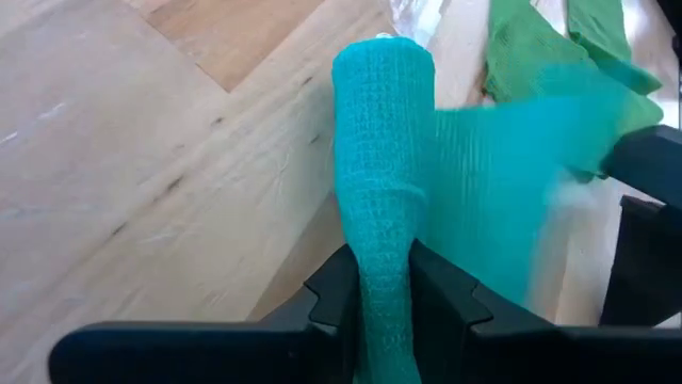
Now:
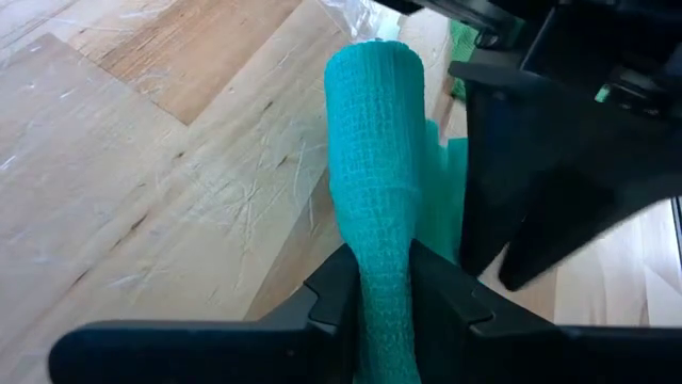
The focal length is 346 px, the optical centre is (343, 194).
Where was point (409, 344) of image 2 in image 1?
on the gripper
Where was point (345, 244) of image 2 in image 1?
on the gripper
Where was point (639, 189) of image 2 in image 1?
moved
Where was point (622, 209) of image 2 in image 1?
moved
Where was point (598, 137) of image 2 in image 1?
moved
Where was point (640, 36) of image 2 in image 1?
moved
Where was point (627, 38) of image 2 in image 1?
moved
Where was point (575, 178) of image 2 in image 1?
moved
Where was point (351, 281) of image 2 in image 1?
on the gripper
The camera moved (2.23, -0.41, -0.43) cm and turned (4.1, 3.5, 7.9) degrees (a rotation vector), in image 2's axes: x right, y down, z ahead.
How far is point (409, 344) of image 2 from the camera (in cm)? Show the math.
Same point in image 1: it moves with the camera, so can't triangulate
Estimated depth ≈ 8.5 cm
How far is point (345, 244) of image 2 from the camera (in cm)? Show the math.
Same point in image 1: it moves with the camera, so can't triangulate
Estimated depth ≈ 10.0 cm
